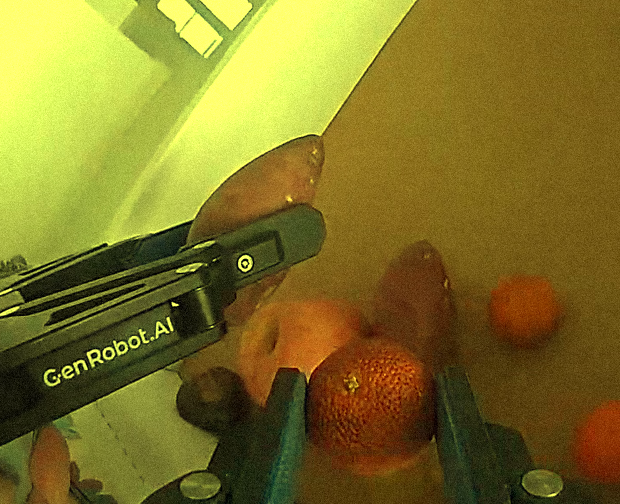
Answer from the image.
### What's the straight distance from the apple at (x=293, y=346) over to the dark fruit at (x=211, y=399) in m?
0.084 m

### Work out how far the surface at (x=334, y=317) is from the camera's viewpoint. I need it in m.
0.239 m

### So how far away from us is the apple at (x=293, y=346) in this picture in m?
0.229 m

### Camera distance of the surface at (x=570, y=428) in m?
0.189 m

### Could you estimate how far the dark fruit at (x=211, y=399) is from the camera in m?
0.285 m

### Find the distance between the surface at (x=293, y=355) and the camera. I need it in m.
0.227 m

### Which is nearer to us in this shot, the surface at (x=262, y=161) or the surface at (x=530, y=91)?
the surface at (x=262, y=161)

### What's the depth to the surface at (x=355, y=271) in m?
0.294 m

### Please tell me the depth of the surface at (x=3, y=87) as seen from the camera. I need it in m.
1.717 m

